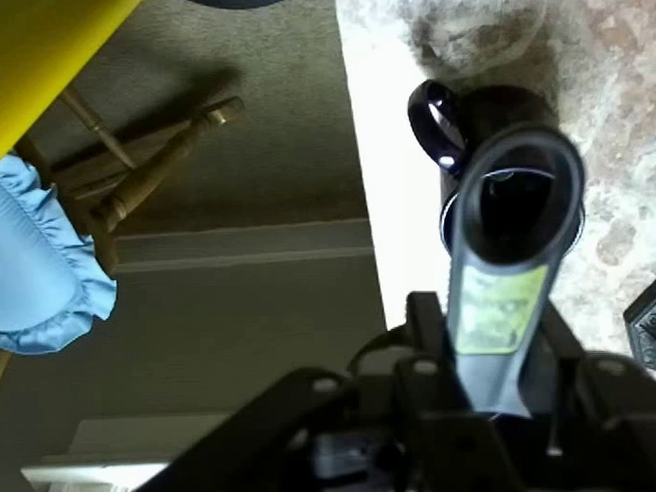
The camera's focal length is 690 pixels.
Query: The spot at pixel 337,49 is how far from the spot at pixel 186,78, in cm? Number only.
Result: 24.0
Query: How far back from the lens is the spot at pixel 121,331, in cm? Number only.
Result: 111.8
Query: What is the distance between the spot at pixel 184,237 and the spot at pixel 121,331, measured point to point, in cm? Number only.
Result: 23.6
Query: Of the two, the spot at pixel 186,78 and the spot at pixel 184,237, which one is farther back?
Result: spot at pixel 184,237
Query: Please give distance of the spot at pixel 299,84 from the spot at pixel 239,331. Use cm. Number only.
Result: 39.3
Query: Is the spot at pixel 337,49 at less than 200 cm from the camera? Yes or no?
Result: Yes.
